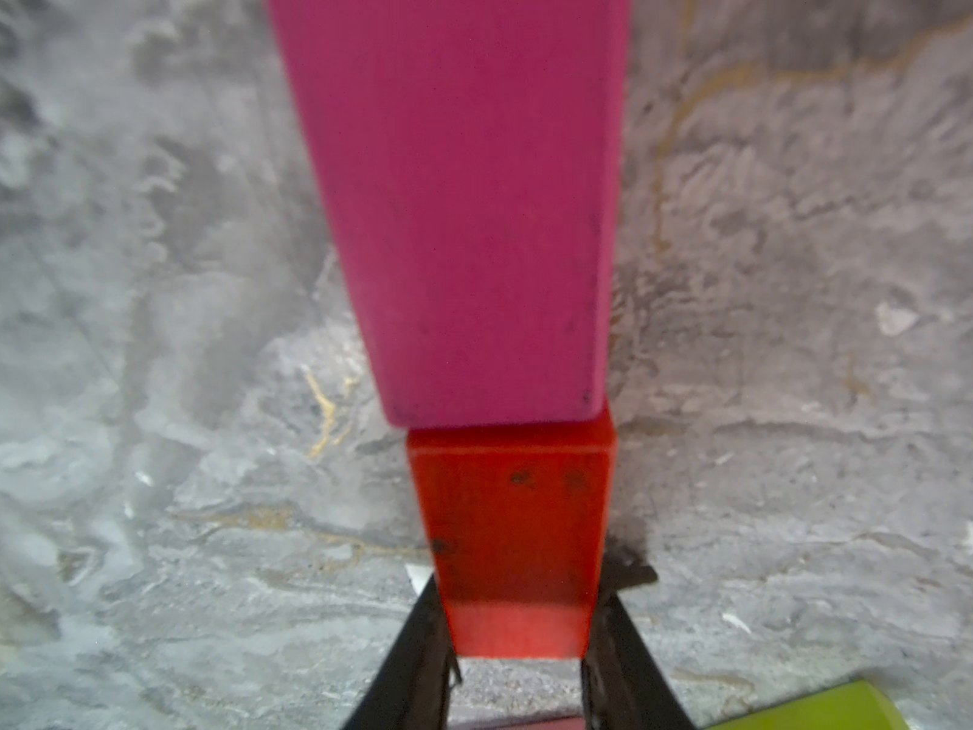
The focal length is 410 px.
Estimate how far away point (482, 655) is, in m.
0.087
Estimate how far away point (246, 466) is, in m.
0.077
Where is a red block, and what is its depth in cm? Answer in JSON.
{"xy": [512, 485], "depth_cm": 5.8}
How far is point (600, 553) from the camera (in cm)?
6.7
